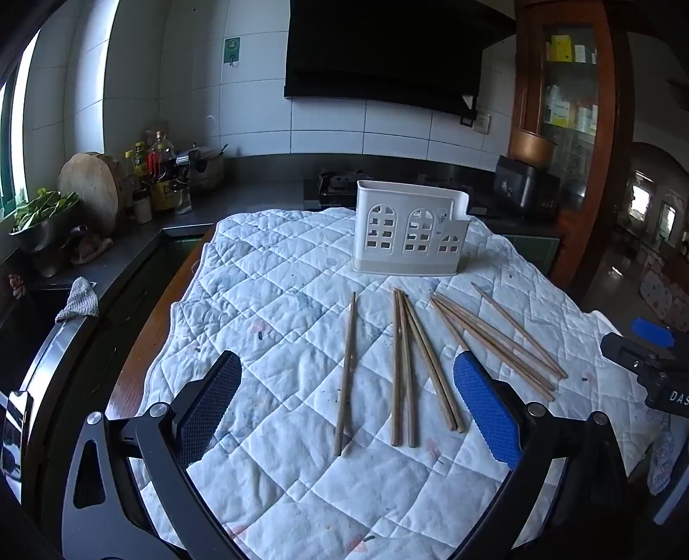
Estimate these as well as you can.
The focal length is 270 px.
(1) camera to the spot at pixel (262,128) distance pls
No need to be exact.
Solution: Roughly 99 cm
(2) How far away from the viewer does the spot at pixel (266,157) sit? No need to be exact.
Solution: Roughly 104 cm
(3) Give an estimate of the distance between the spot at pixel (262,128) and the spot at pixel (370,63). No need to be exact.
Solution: Roughly 54 cm
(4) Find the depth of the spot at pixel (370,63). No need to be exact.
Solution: Roughly 82 cm
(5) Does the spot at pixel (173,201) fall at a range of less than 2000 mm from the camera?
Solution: Yes
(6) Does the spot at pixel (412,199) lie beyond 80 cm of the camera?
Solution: No
